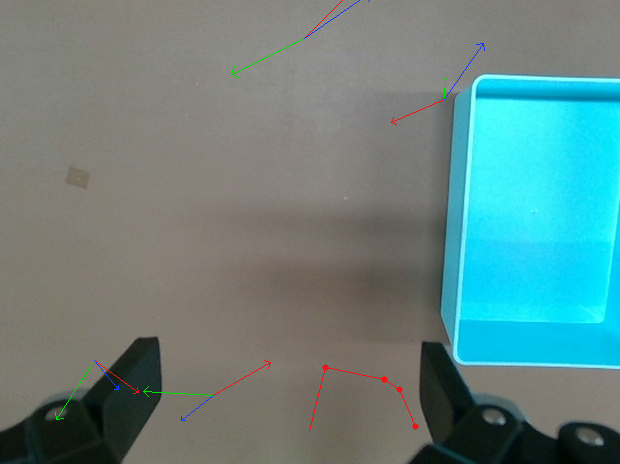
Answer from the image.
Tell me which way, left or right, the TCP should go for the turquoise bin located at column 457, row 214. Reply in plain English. To bring the tool in line with the turquoise bin located at column 457, row 214, nudge it right.
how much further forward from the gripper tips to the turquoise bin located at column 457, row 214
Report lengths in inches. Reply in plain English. The along-axis distance from the fingertips to the turquoise bin located at column 457, row 214 works out to 13.9 inches.
